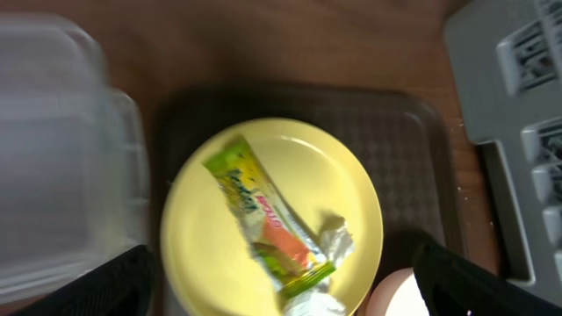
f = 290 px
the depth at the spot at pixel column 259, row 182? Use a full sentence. The spot at pixel column 259, row 182 has a depth from the camera of 24.1 centimeters.
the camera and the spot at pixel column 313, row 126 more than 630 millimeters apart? no
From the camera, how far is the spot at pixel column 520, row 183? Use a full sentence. The spot at pixel column 520, row 183 appears at a camera distance of 28.7 centimeters.
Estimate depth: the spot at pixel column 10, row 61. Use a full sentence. The estimated depth of the spot at pixel column 10, row 61 from the camera is 22.4 centimeters.
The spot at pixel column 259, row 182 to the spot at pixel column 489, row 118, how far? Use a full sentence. The real-world distance between the spot at pixel column 259, row 182 and the spot at pixel column 489, row 118 is approximately 26.7 centimeters.
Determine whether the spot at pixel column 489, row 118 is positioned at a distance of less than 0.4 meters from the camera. yes
